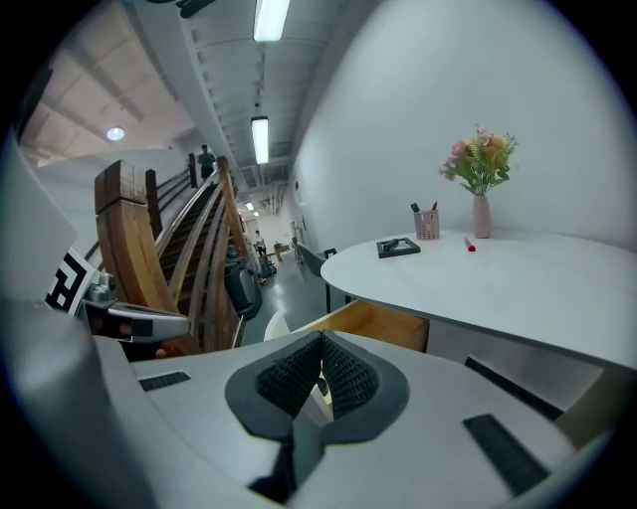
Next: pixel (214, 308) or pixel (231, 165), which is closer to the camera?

pixel (214, 308)

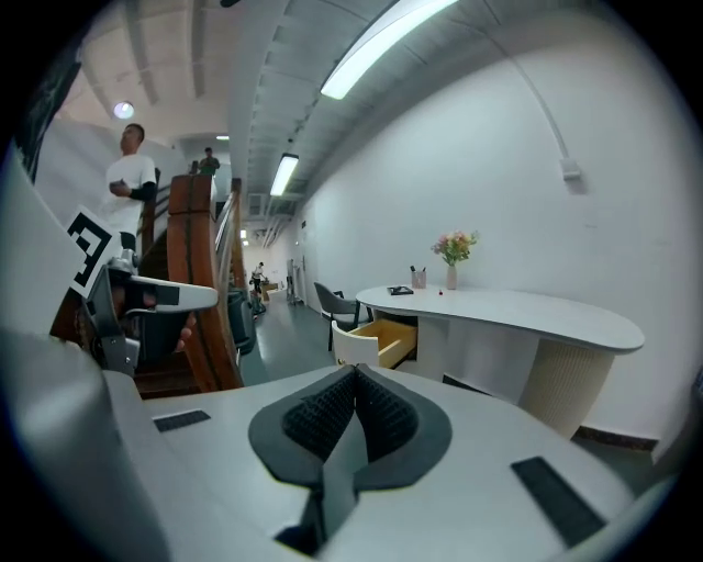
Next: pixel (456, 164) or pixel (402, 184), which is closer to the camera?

pixel (456, 164)

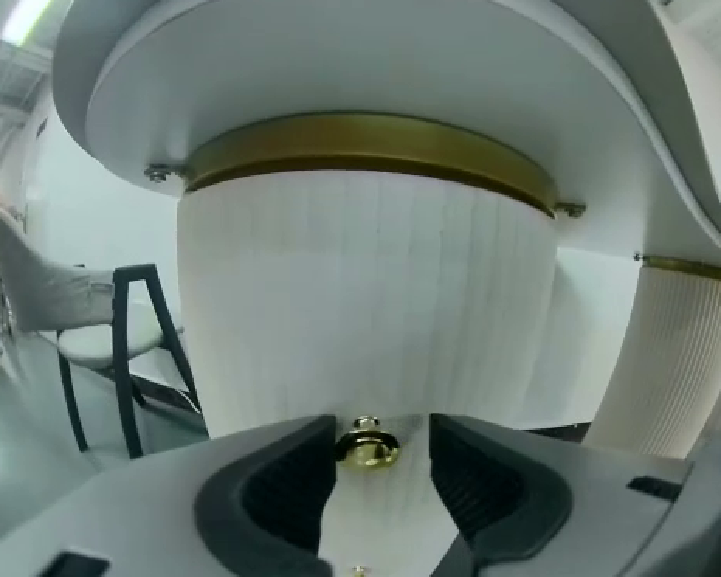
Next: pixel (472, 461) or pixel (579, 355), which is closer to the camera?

pixel (472, 461)

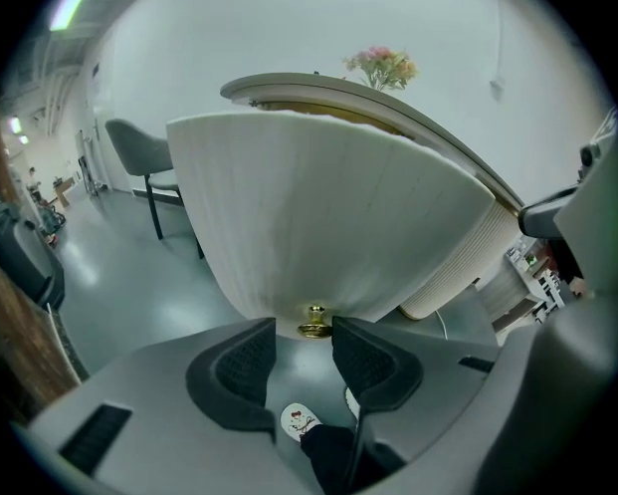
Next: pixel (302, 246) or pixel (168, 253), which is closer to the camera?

pixel (302, 246)

